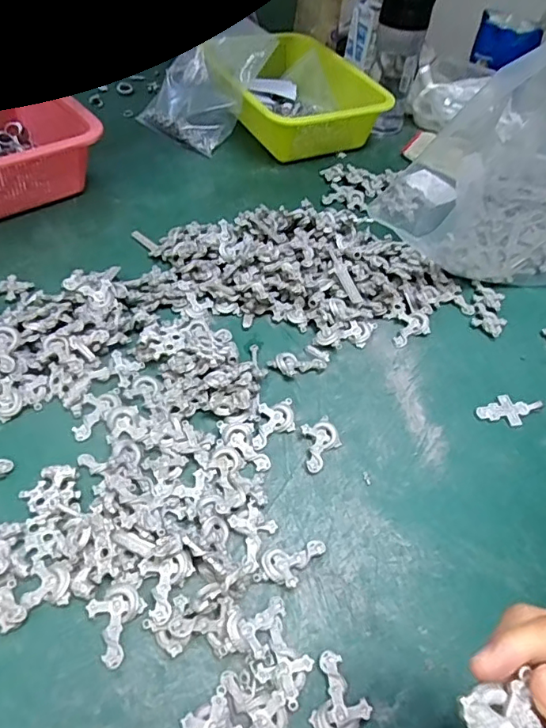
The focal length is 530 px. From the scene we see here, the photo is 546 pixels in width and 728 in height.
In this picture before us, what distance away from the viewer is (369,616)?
33.9cm

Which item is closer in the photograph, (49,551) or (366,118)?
(49,551)

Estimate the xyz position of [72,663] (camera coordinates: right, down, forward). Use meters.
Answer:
(-0.118, 0.176, 0.311)

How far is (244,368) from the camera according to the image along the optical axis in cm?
44.1

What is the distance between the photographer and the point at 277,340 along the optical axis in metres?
0.50

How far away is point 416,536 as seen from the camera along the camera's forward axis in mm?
378

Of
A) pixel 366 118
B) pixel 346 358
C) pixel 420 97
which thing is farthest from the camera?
pixel 420 97

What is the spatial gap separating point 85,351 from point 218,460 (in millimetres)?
151

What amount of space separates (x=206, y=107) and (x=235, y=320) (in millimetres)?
392

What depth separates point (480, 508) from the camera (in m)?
0.39

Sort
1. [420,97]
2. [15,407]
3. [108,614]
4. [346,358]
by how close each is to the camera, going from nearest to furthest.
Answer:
[108,614], [15,407], [346,358], [420,97]

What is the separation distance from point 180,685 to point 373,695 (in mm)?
113

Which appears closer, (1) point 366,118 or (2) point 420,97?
(1) point 366,118

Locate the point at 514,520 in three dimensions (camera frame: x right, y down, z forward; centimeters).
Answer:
(17.8, 11.5, 39.0)

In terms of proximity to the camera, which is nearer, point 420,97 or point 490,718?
point 490,718

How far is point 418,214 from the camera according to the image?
64.9cm

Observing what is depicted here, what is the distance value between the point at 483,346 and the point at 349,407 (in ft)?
0.52

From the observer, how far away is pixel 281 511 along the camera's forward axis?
38.4cm

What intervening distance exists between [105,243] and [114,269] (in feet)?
0.22

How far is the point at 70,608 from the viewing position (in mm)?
328

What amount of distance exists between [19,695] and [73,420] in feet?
0.61

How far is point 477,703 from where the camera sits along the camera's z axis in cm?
16.5

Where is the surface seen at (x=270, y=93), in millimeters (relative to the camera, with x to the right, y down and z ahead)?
(-4, -422, 830)
